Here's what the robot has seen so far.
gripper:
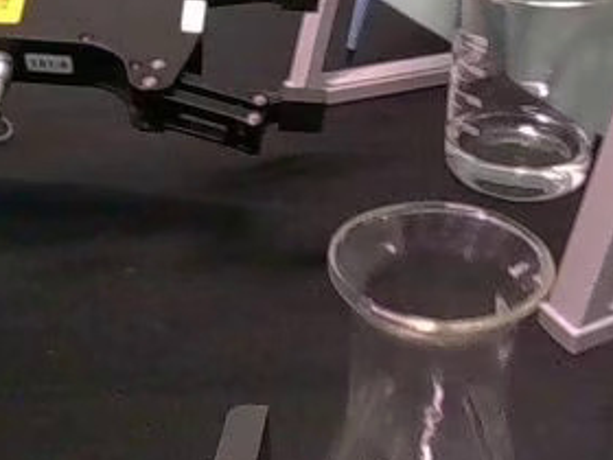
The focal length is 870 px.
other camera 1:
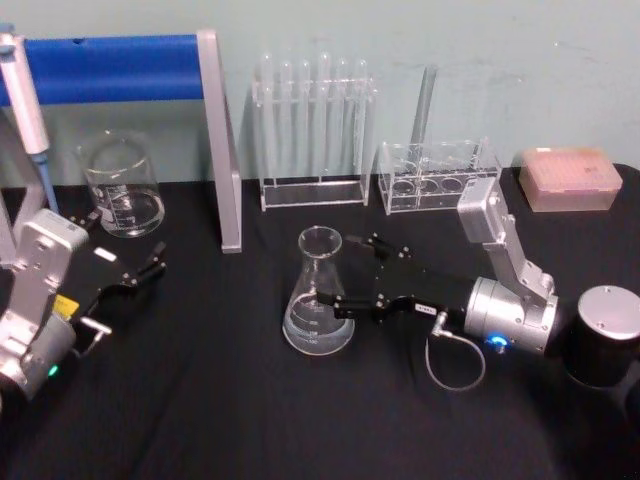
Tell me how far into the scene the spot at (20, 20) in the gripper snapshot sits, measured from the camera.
34.7 cm

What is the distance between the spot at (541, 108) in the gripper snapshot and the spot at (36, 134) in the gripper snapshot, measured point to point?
30.9 cm

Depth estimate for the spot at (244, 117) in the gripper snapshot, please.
33.3 cm

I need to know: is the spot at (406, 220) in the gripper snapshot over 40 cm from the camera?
No

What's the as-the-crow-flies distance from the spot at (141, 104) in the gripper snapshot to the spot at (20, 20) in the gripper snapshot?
5.8 cm

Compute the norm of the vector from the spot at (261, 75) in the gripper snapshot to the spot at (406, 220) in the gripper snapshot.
46.4 cm

